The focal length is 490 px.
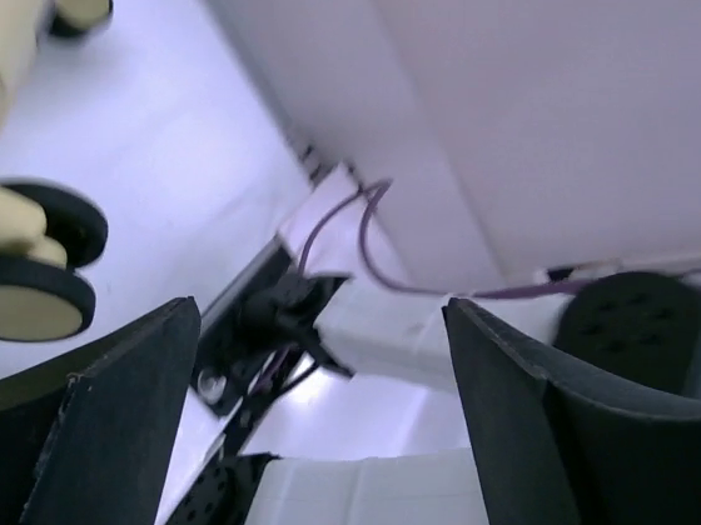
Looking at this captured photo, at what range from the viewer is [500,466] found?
104 millimetres

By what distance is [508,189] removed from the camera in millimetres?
702

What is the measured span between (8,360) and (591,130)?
0.655m

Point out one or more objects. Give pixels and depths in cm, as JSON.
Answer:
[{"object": "caster wheel", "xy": [19, 301], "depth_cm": 18.2}]

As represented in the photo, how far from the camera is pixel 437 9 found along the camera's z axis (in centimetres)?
58.8

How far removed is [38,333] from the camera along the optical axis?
0.203 m

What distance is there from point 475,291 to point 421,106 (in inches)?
12.45

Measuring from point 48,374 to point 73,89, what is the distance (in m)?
0.410

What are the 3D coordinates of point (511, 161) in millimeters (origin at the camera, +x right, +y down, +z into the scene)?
(222, -139, 677)

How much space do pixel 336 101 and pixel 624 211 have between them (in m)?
0.421

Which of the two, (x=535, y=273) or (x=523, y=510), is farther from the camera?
(x=535, y=273)

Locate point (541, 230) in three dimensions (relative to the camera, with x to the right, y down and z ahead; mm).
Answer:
(281, -47, 723)

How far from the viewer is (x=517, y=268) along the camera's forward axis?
0.772m

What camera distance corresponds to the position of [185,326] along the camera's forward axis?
0.453ft

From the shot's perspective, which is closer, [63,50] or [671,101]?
[63,50]

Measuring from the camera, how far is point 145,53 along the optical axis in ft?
1.578

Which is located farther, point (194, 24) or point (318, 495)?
point (194, 24)

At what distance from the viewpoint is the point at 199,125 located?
519mm
